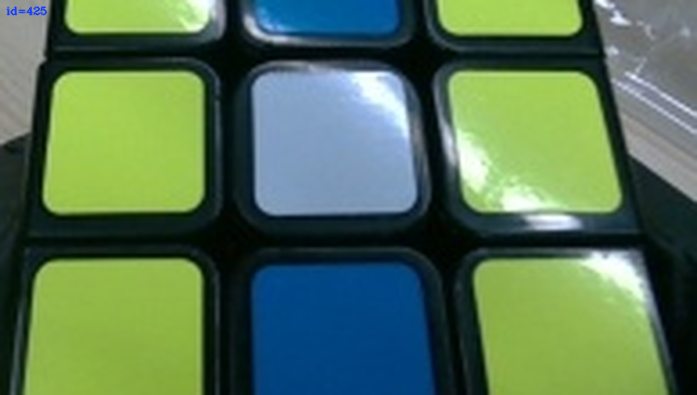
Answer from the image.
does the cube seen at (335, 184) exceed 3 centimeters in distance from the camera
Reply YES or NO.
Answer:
YES
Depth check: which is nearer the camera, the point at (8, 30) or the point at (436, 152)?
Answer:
the point at (436, 152)
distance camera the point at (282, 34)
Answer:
about 6.7 centimeters
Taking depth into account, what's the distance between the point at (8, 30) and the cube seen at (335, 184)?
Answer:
about 11.5 centimeters
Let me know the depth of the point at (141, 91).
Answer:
about 6.4 centimeters
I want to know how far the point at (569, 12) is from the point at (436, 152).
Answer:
about 1.8 centimeters
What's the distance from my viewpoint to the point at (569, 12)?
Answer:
about 7.0 centimeters
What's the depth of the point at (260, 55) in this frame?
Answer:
about 6.7 centimeters
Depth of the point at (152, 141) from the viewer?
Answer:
about 6.3 centimeters
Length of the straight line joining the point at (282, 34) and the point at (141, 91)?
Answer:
about 1.3 centimeters
